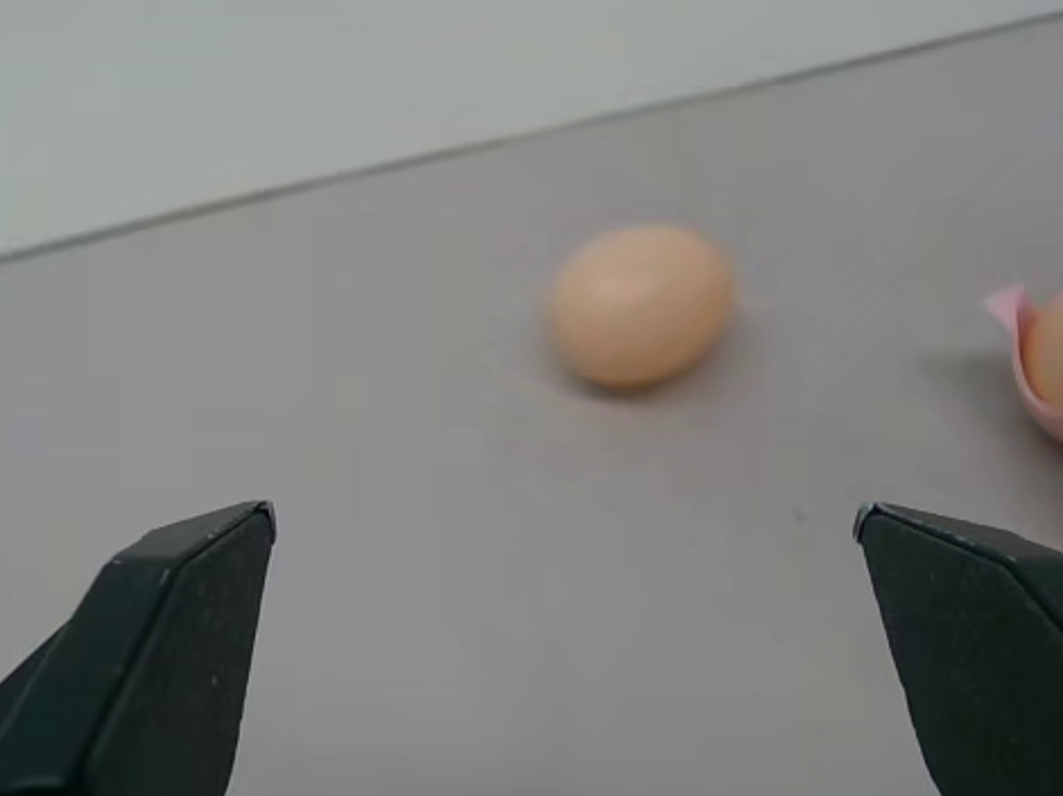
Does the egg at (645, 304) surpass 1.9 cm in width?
Yes

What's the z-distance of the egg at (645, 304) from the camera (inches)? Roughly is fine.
8 in

